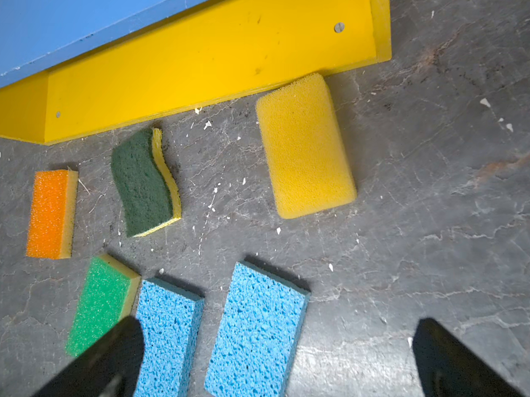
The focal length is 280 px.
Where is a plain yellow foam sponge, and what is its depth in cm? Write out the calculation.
Location: (310, 170)
Opposite edges: (286, 86), (319, 210)
Apparent size = √((319 − 286)² + (210 − 86)²) = 128 px
Actual size ≈ 11.3 cm
Distance = focal length × actual size ÷ apparent size = 280 × 11.3 ÷ 128 = 24.7 cm
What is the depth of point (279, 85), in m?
0.290
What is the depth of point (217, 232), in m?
0.308
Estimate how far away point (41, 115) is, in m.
0.429
